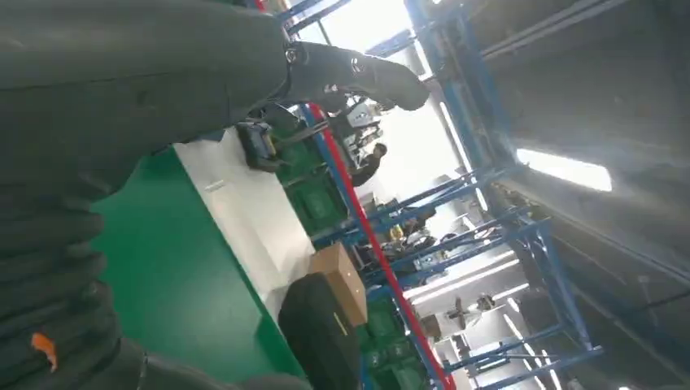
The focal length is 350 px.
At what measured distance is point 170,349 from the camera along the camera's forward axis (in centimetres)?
46.6
